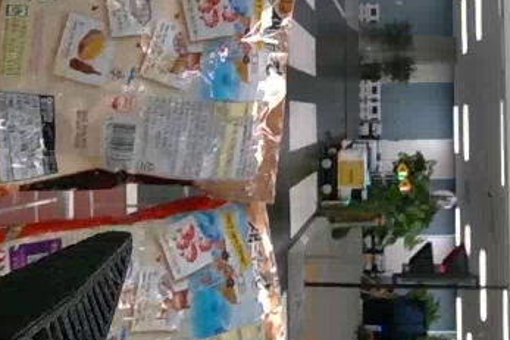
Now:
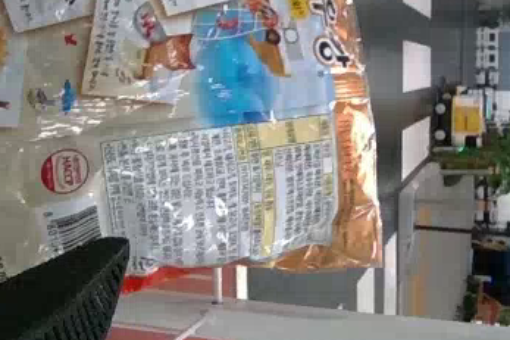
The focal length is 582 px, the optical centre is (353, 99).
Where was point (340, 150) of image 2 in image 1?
[266, 335]
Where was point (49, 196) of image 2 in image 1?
out of view
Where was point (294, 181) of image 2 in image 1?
out of view
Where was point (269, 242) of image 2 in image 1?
out of view
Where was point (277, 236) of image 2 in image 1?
out of view
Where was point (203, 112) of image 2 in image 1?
[192, 326]
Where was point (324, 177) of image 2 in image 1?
out of view
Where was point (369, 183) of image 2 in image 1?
out of view
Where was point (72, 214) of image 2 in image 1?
out of view
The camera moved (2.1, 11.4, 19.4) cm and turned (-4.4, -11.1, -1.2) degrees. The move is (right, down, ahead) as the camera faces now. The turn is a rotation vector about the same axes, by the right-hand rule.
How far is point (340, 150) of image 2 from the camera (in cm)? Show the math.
Same point in image 1: (266, 335)
Lens distortion: small
Corrected for the turn = (266, 335) rotated by (4.4, 11.1, 1.2) degrees = (376, 282)
Parallax in y = 282 - 150 = 132 px
Pixels from centre = 282 - 99 = 183 px
Depth = (focal length * move down - pixels from centre * move ahead) / parallax = (582 * 11.4 - 183 * 19.4) / 132 = (6634.8 - 3550.2) / 132 = 3084.6 / 132 = 23.4 cm
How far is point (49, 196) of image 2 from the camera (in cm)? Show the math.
Same point in image 1: out of view, so can't triangulate
Estimated depth: about 19.2 cm
